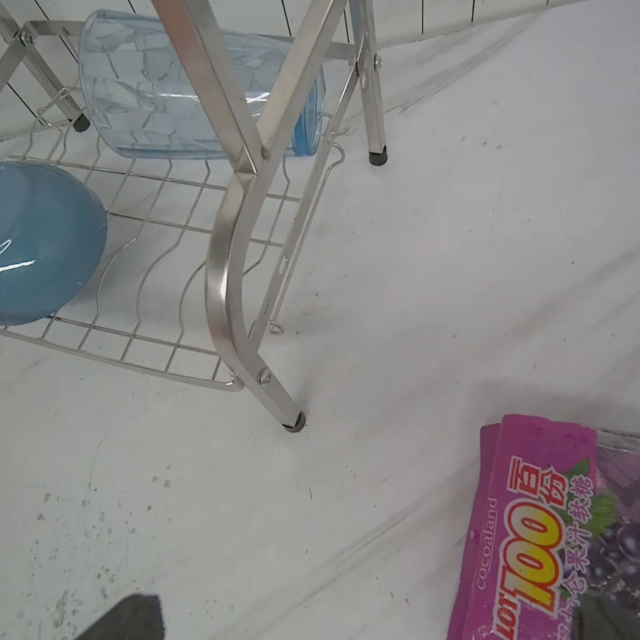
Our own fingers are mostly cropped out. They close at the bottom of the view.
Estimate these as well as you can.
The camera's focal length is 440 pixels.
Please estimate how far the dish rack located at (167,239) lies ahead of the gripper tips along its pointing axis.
About 0.324m, forward only.
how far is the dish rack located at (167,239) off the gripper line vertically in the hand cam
Target offset 0.013m up.
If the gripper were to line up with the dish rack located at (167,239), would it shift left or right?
Left, I think.
